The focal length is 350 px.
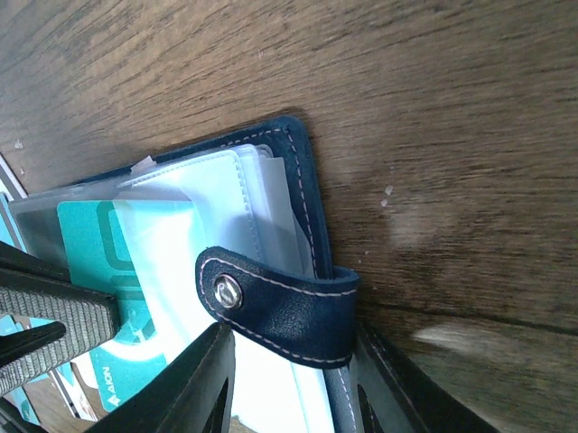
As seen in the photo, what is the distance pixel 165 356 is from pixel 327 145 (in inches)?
3.98

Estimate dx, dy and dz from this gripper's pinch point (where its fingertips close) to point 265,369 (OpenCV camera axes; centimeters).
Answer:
(-0.8, 1.2, 1.1)

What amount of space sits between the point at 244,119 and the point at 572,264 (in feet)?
0.263

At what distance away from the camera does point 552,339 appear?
2.74 inches

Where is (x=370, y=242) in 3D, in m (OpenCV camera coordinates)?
(0.020, 0.006, 0.086)

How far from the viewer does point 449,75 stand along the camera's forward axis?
6.6 cm

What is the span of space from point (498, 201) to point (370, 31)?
0.140 feet

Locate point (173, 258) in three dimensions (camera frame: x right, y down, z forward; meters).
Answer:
(-0.036, 0.013, 0.112)

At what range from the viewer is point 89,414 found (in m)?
0.264

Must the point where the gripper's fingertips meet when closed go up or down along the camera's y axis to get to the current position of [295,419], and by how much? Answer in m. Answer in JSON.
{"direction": "down", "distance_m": 0.028}

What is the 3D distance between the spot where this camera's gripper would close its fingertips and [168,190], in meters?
0.057

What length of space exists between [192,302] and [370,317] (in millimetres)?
57

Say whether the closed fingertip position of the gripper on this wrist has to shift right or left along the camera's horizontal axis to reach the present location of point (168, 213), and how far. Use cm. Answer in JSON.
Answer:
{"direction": "left", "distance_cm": 3.8}

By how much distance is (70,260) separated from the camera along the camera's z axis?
121 mm

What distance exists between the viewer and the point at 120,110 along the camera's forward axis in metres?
0.127

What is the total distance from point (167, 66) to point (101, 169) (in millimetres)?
63

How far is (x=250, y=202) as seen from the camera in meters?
0.090

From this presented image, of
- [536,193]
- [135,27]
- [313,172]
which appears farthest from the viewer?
[135,27]

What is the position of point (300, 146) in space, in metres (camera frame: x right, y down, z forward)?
(0.003, -0.017, 0.086)

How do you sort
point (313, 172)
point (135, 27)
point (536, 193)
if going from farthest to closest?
point (135, 27) → point (313, 172) → point (536, 193)

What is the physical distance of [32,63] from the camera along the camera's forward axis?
15.3cm

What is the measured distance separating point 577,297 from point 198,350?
0.075 meters

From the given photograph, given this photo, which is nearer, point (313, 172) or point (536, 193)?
point (536, 193)

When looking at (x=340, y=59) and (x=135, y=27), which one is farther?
(x=135, y=27)

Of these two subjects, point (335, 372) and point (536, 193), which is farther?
point (335, 372)

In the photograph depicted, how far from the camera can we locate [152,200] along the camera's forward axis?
0.108m

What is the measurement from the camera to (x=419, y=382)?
0.204 feet
